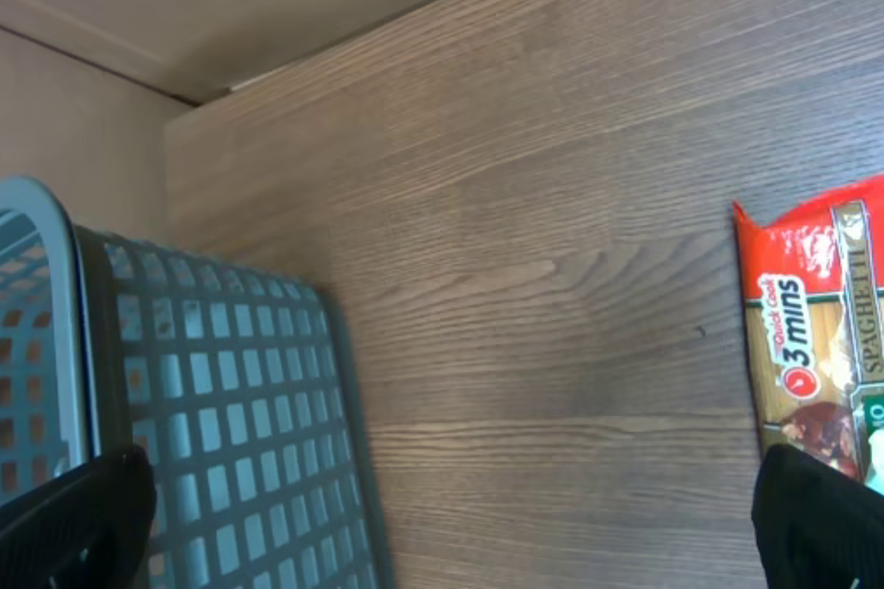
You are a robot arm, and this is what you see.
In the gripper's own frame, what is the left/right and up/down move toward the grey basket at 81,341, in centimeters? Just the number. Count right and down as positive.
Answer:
-18.2, 8.4
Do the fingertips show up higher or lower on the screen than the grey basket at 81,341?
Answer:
lower
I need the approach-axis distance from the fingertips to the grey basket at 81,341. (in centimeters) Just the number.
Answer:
17.1
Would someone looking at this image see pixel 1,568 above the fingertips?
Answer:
no
